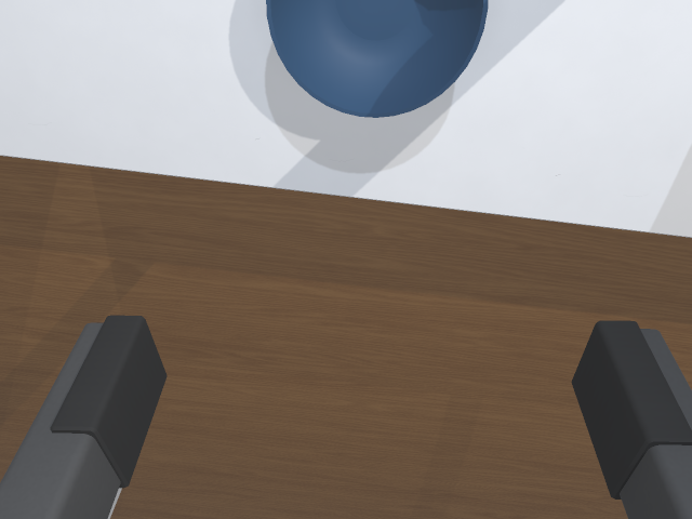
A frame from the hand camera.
How far must I push the gripper forward so the fingertips line up with the bowl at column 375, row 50?
Options: 95.6 cm | 54.6 cm | 31.2 cm | 17.9 cm
Answer:
31.2 cm
How far must I push the gripper forward so the fingertips line up with the spot at column 564, row 9?
Options: 46.8 cm | 31.6 cm | 69.5 cm | 103.1 cm
Answer:
31.6 cm
How far must I push the gripper forward so the fingertips line up with the spot at column 502, row 146?
Options: 31.2 cm | 14.4 cm | 67.4 cm
Answer:
31.2 cm
How far must I push the gripper forward so the fingertips line up with the spot at column 570, row 7?
Options: 7.1 cm | 15.0 cm | 66.3 cm | 31.6 cm
Answer:
31.6 cm
Align with the spot at column 502, row 146: left or right?
Options: left | right
Answer:
right
Can you confirm the spot at column 570, row 7 lies to the right of the end effector?
Options: No | Yes
Answer:
Yes
